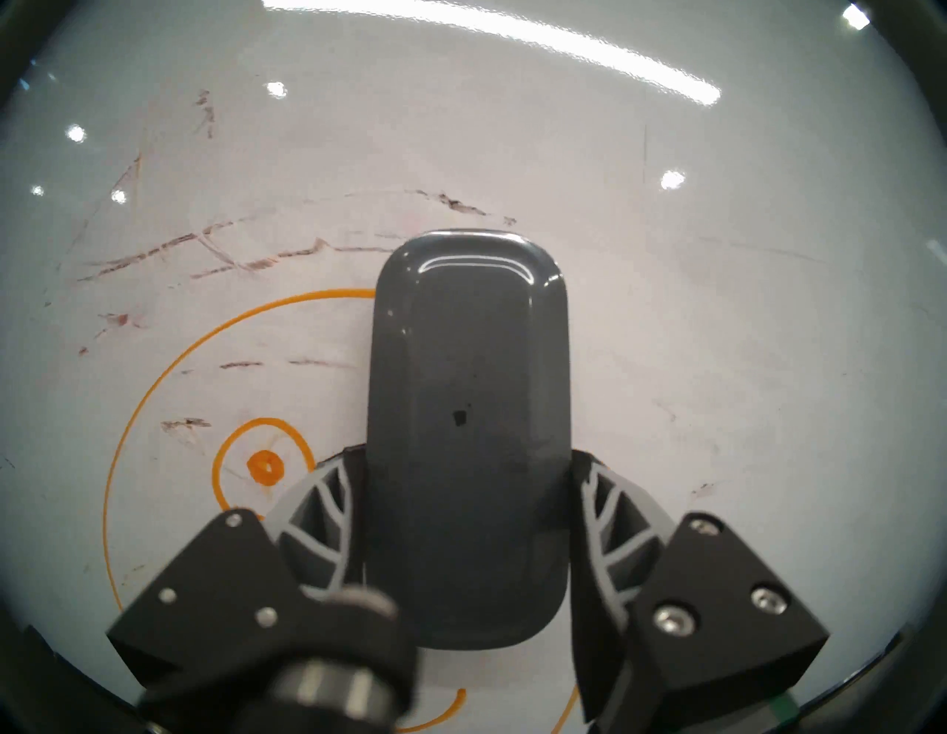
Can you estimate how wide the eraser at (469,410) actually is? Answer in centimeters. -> Approx. 6.0 cm.
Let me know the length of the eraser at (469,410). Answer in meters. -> Approx. 0.129 m.
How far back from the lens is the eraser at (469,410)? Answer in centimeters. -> Approx. 10.2 cm.
